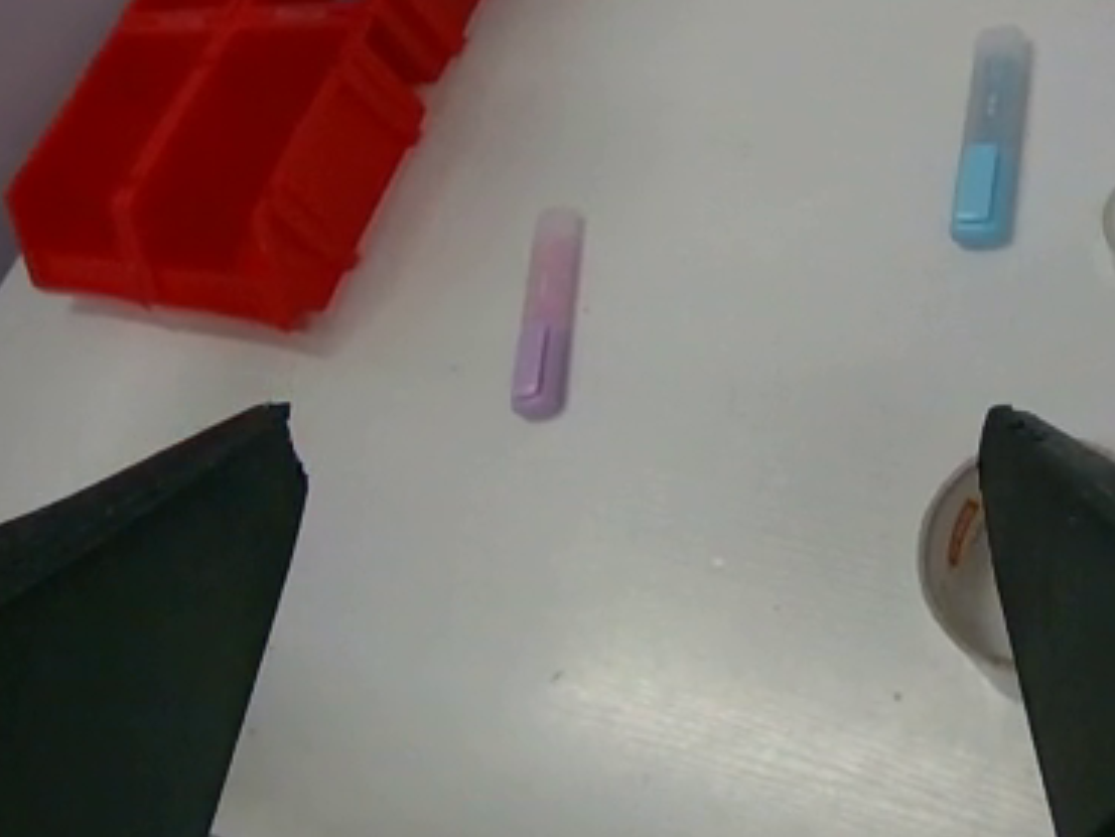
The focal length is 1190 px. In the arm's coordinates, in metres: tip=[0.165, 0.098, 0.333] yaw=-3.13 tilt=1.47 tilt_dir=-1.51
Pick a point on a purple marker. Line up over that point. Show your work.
Purple marker: at (539, 391)
Spot straight below the gripper: (1079, 835)
Error right in the image: about -0.214 m
Error up in the image: about 0.205 m
Image right, in the arm's axes = (cos(yaw), sin(yaw)) = (cos(-3.13), sin(-3.13)) = (-1.000, -0.012)
Image up, in the arm's axes = (-sin(yaw), cos(yaw)) = (0.012, -1.000)
Move = error right * image right + error up * image up = -0.214 * (-1.000, -0.012) + 0.205 * (0.012, -1.000) = (0.216, -0.202) m
New position = tip + move = (0.165, 0.098) + (0.216, -0.202) = (0.381, -0.104) m
Length of the move = sqrt(0.216^2 + (-0.202)^2) = 0.296 m
Lined up before moving (within 0.02 m)? 0.296 >= 0.02, so no
